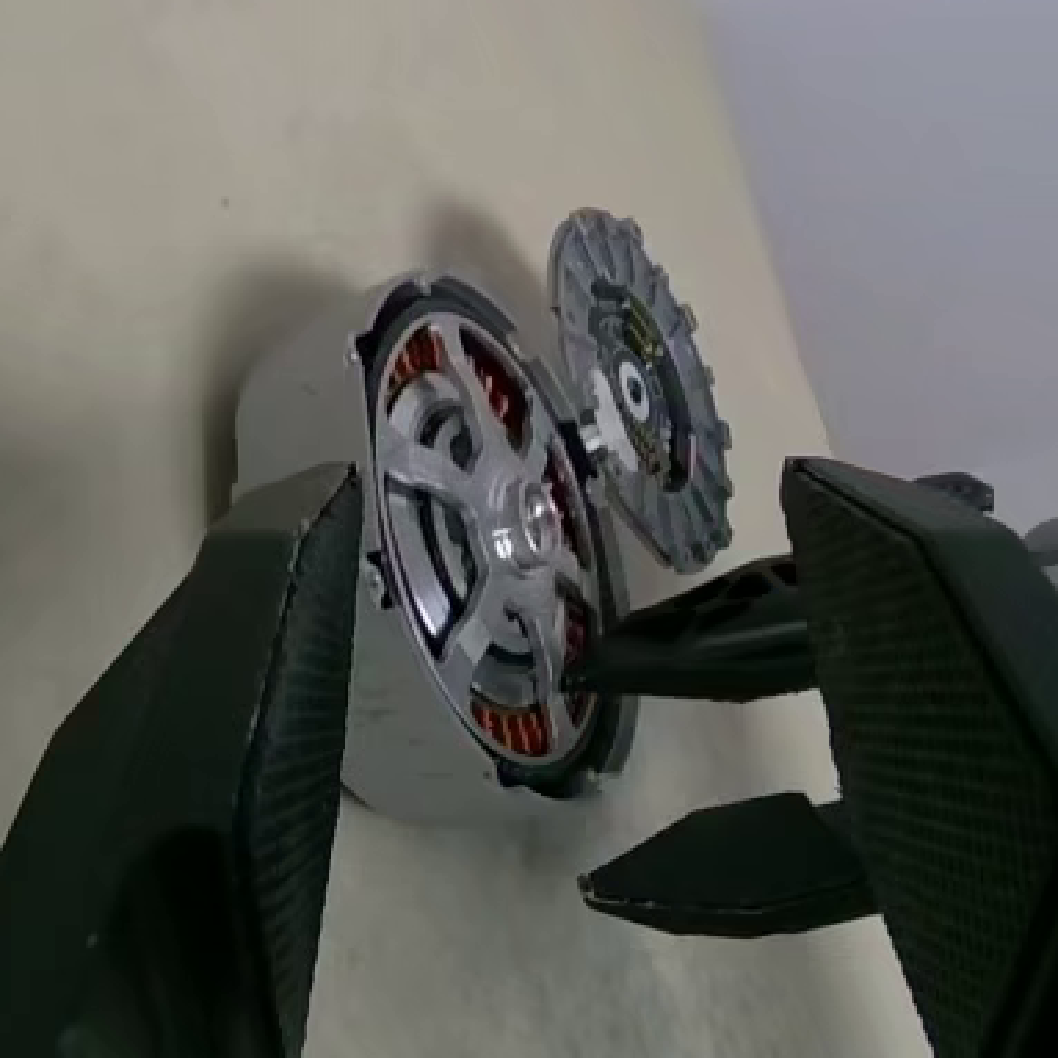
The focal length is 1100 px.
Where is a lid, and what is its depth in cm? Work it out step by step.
Location: (658, 437)
Edges: (589, 210), (698, 567)
Span in pixels = √((698 - 589)² + (567 - 210)²) = 373 px
Actual span ≈ 8.7 cm
Distance = focal length · actual span / span in pixels = 1100 · 8.7 / 373 = 25.7 cm
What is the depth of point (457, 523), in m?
0.157
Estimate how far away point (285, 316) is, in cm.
18.9
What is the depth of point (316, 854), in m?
0.078
